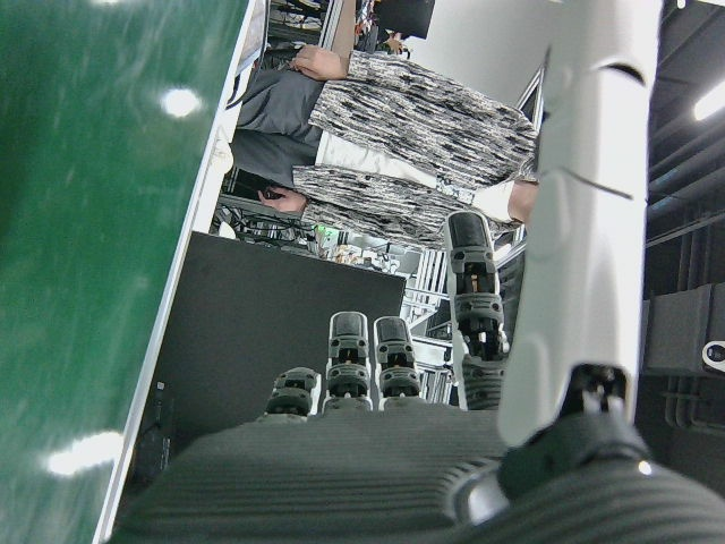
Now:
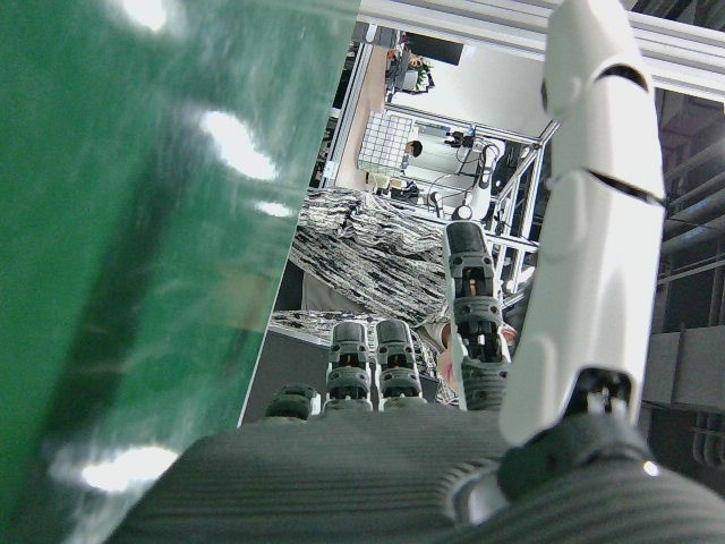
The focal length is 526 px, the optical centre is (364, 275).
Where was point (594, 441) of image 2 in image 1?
on the gripper
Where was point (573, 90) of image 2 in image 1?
moved
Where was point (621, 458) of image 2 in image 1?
on the gripper
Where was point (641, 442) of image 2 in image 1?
on the gripper
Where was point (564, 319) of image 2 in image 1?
moved
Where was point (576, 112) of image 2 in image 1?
moved
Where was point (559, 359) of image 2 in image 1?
moved
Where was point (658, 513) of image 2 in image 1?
on the gripper
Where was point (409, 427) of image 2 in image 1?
on the gripper
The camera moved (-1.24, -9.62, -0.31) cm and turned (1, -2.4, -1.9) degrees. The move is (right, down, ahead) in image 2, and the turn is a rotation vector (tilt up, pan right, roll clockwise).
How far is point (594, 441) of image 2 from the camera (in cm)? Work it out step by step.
Same point in image 1: it moves with the camera, so can't triangulate
Depth by eye ≈ 6.8 cm
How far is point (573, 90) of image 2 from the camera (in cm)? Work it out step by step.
Same point in image 1: it moved, so can't triangulate
Depth by eye ≈ 8.4 cm
